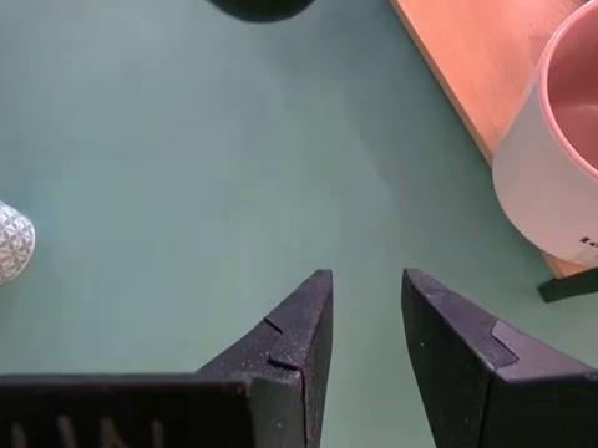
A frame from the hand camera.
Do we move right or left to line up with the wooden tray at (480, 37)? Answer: Confirmed: right.
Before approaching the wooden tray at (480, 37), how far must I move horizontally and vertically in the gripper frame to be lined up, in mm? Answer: It's 85 mm right and 77 mm up in the gripper's frame.
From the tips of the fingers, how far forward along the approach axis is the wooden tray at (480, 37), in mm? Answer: I'd say 203 mm.
